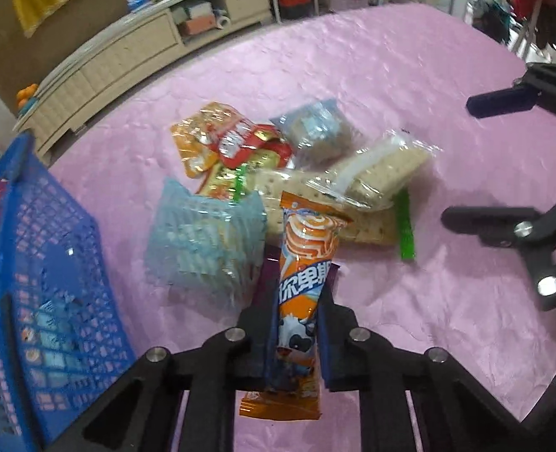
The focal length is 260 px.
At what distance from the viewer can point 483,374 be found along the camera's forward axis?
3.87 inches

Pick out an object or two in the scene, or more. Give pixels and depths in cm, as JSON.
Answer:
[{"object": "red pack", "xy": [235, 142], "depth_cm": 19.9}, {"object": "orange pack", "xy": [305, 272], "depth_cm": 10.5}]

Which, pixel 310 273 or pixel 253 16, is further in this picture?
pixel 253 16

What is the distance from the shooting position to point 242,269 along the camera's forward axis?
0.461 ft

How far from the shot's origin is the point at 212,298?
0.526 feet

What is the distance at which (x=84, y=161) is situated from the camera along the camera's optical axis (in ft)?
0.859

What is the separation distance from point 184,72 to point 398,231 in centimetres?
33.3

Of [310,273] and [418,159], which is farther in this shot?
[418,159]

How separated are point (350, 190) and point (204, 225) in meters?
0.089

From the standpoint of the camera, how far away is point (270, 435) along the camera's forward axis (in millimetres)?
115

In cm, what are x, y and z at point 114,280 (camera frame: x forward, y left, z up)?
(18.1, 13.7, -4.6)

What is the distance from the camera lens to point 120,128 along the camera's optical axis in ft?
0.890

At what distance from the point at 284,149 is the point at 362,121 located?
0.071 metres

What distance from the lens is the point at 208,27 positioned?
1025 millimetres

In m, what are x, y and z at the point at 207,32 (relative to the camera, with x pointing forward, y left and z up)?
(1.048, 0.396, 1.018)

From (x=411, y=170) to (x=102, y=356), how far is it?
0.269 metres

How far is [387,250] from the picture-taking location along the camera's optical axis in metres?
0.149

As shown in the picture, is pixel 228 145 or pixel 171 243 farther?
pixel 228 145
